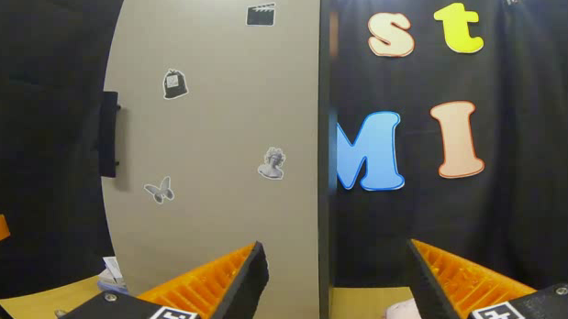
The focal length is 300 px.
The depth at the closed cabinet door @ <222, 135> is 42.2 cm.
The picture puts the surface at <409, 214> at a depth of 86.8 cm.
The surface at <372, 140> and the surface at <253, 36> differ in depth, and the closer of them is the surface at <253, 36>.
